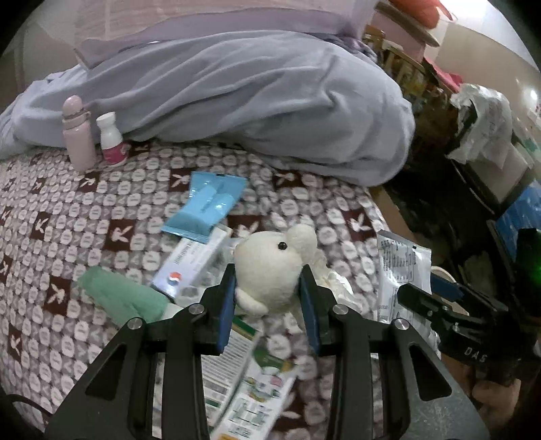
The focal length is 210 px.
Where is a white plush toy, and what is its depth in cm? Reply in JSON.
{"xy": [269, 260], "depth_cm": 10.3}
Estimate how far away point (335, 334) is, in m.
0.065
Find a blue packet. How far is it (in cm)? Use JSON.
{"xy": [215, 194], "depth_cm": 28.7}
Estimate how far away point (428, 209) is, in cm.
113.0
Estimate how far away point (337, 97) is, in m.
0.242
